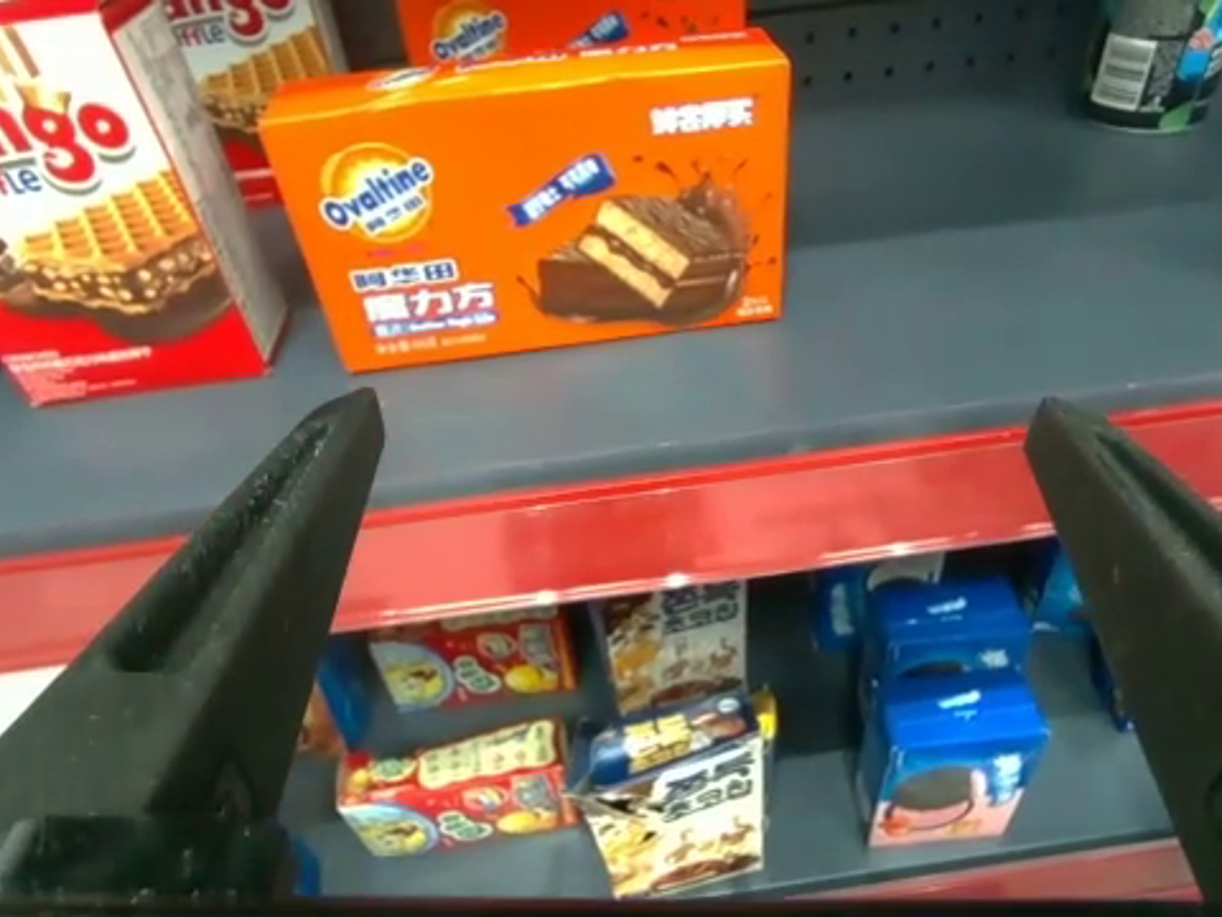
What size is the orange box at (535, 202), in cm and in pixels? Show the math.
Actual size ~ 17.0 cm
Edge pixels: (297, 229), (785, 175)
Size in the image = sqrt((785 - 297)**2 + (229 - 175)**2) = 491 px
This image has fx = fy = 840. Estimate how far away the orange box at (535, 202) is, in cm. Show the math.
Distance = focal length * actual size / size in the image = 840 * 17.0 / 491 = 29.1 cm
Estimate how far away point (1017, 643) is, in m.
0.549
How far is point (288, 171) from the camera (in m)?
0.271
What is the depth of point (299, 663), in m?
0.097
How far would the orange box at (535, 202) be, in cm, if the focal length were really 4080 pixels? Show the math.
Distance = focal length * actual size / size in the image = 4080 * 17.0 / 491 = 141.3 cm
